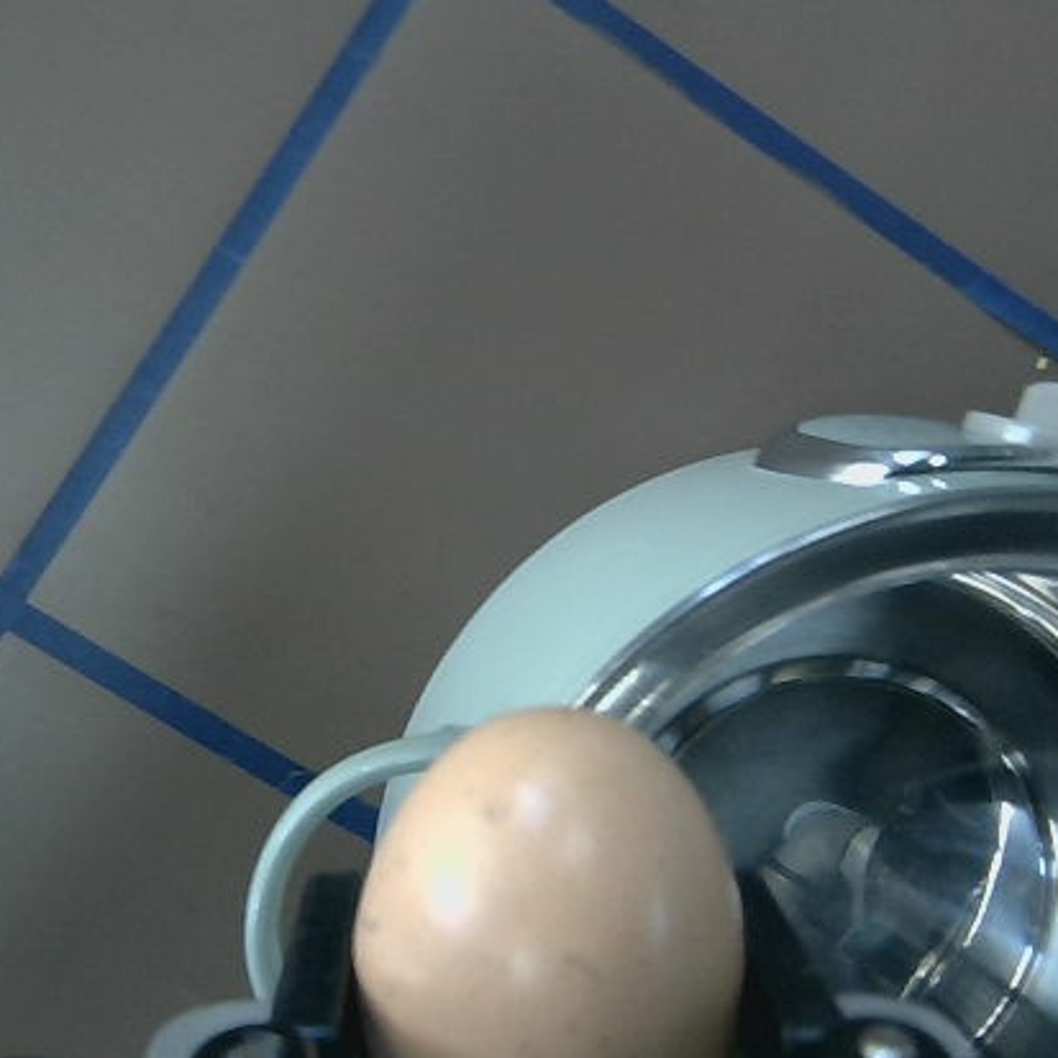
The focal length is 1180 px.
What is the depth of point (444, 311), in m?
0.35
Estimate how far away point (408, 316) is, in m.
0.35
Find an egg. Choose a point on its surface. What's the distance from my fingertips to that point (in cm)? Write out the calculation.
Where the fingertips would meet: at (531, 942), depth ~ 16.0 cm
Egg: at (549, 959), depth ~ 12.3 cm
Forward = object depth - fingertip depth = 12.3 - 16.0 = -3.7 cm
Right of the fingertips ~ -0.1 cm
Down from the fingertips ~ -1.2 cm
Straight-line distance = sqrt(forward**2 + right**2 + down**2) = sqrt((-3.7)**2 + (-0.1)**2 + (-1.2)**2) = 3.9 cm
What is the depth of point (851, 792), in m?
0.33
